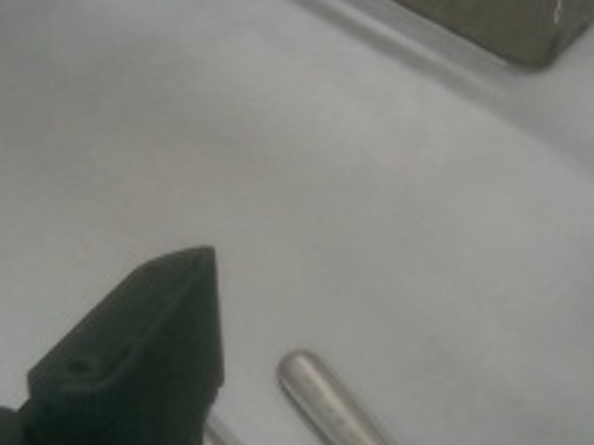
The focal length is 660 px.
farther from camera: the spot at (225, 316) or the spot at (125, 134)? the spot at (125, 134)
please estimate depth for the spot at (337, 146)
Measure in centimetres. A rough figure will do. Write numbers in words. twenty-four centimetres
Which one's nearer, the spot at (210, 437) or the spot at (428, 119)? the spot at (210, 437)
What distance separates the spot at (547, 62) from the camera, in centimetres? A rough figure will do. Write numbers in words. twenty-three centimetres
